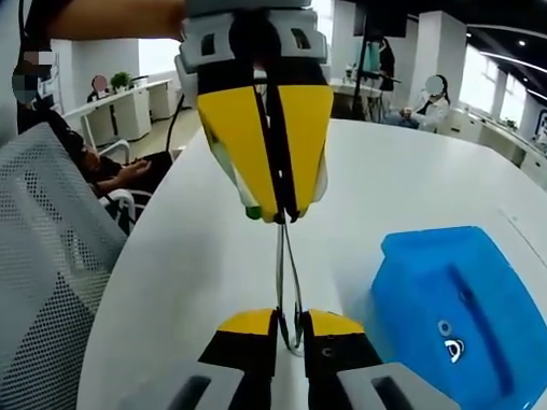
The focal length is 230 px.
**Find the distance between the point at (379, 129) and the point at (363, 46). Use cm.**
about 132.1 cm

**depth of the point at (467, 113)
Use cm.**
about 215.9 cm

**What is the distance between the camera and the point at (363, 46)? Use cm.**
about 133.8 cm

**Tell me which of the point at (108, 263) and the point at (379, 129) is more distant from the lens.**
the point at (379, 129)

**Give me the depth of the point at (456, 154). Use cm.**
about 47.9 cm

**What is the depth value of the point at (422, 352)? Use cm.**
about 8.9 cm

